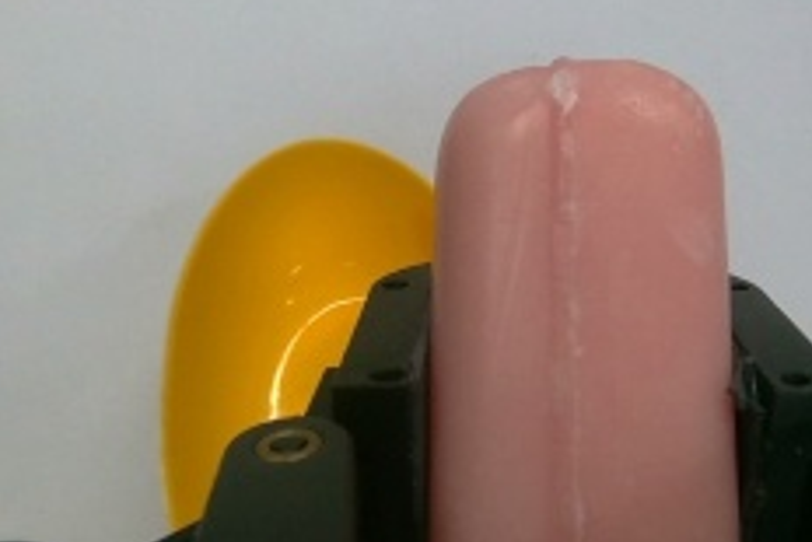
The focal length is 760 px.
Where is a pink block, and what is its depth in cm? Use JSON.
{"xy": [586, 470], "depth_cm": 7.8}
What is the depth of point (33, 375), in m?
0.198
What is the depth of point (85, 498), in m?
0.188
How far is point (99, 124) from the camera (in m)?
0.228
